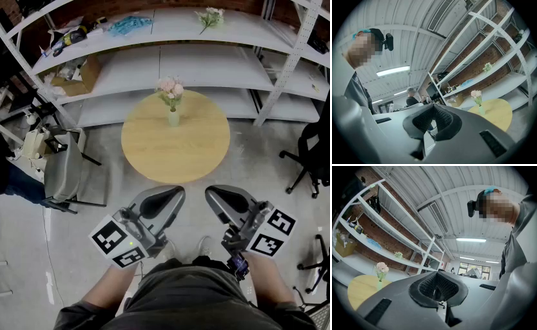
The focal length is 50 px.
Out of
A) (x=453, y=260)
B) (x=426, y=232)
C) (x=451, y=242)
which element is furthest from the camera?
(x=453, y=260)

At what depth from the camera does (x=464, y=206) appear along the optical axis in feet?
3.518

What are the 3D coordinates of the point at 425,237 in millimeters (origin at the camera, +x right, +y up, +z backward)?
(-305, 343, -1514)

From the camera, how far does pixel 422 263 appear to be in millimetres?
1303

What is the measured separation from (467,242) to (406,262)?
2.957 meters

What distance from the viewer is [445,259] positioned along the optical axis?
14.156 ft

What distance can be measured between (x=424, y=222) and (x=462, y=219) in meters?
1.465

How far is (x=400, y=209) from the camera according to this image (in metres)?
0.713

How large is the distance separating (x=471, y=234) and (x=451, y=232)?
0.948 metres

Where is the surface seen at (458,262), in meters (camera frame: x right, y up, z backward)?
(2.654, -1.644, -5.123)

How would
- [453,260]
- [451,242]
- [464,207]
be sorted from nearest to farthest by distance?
[464,207]
[451,242]
[453,260]

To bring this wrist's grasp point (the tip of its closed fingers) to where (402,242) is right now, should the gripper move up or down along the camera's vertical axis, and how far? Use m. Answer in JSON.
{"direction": "up", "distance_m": 0.233}

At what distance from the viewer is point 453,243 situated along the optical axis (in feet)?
10.176

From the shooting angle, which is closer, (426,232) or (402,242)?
(402,242)

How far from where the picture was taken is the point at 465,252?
3507mm

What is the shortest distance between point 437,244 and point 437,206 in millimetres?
2084

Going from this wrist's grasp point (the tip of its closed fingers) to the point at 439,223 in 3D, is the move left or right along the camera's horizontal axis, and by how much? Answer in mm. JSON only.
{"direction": "right", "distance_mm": 171}

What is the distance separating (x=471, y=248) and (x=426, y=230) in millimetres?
3030

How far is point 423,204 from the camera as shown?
1.256 m

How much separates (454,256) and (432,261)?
3.841 meters

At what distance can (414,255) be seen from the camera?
1.666 metres

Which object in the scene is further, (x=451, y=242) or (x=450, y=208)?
(x=451, y=242)

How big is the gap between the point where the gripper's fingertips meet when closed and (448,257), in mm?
5071

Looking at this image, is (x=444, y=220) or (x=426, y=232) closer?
(x=444, y=220)

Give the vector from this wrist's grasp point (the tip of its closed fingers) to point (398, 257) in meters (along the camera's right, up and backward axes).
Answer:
(-0.772, -0.151, -0.746)

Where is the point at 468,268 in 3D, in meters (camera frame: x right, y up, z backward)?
(3.598, -2.295, -4.427)

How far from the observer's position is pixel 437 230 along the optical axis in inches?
81.88
